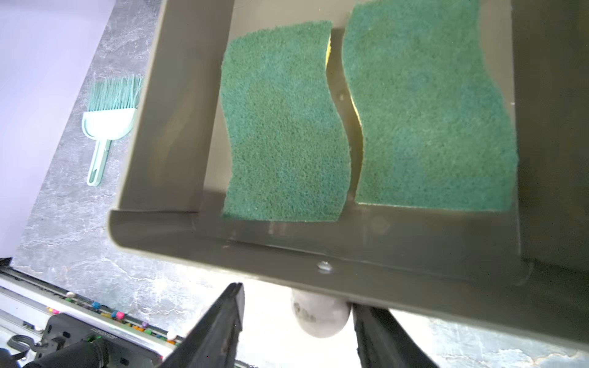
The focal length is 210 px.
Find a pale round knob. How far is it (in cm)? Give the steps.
Position in the image: (318, 318)
Opposite edges: (291, 310), (347, 321)
Size in pixels = √((347 − 291)² + (321 − 310)²) = 57 px
True size ≈ 2.4 cm
Distance from the camera = focal length × true size ÷ size in pixels = 210 × 2.4 ÷ 57 = 8.8 cm
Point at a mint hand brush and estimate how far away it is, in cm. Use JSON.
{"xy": [109, 120], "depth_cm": 37.9}
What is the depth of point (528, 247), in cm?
10.0
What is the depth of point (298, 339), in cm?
24.2
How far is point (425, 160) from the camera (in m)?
0.104
